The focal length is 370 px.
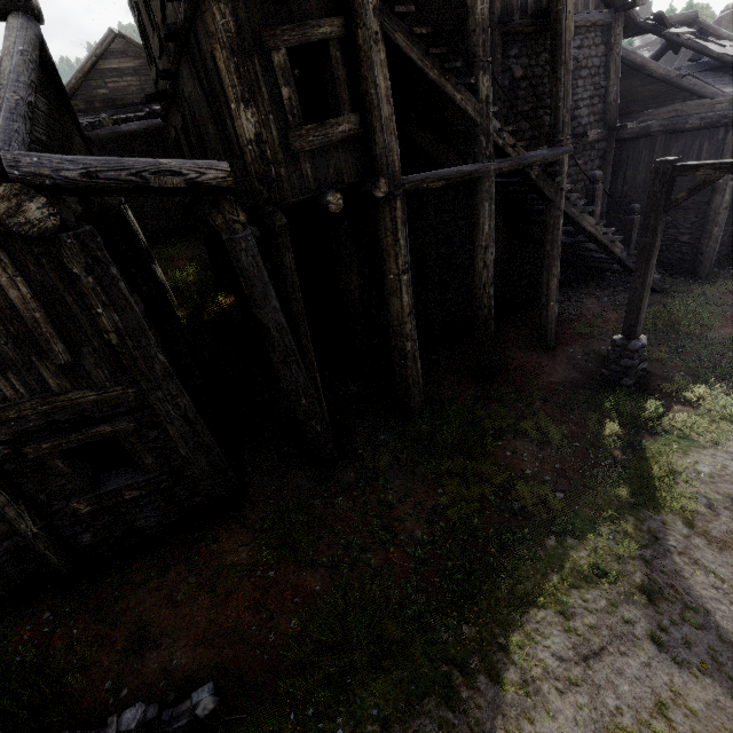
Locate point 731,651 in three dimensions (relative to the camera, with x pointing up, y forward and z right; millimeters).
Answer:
(-3203, 4125, 4106)

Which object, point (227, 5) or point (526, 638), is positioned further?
point (227, 5)

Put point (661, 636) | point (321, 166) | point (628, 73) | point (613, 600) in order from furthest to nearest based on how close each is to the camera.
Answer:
point (628, 73) → point (321, 166) → point (613, 600) → point (661, 636)

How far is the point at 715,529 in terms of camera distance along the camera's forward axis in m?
5.35

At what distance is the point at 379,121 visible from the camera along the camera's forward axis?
6137 millimetres

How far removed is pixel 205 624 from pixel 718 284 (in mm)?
17144

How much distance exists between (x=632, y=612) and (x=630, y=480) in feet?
8.06

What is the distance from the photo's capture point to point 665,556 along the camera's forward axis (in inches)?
201

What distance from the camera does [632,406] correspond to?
8.15m

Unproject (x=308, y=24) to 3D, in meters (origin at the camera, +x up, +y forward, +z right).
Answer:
(5.00, 5.36, -0.85)

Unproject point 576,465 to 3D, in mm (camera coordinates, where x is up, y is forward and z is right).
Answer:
(-1853, 6855, 3931)

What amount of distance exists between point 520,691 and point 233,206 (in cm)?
711

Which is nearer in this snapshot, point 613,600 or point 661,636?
point 661,636

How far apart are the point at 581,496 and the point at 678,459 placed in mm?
2056

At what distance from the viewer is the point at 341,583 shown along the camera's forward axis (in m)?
5.23

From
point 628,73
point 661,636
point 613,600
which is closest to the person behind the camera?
point 661,636

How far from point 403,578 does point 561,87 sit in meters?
10.0

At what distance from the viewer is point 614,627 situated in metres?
4.44

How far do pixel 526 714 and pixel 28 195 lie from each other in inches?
312

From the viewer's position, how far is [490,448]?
24.8 ft

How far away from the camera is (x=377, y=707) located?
4.06 metres

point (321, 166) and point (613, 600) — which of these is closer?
point (613, 600)

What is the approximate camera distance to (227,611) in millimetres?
5262
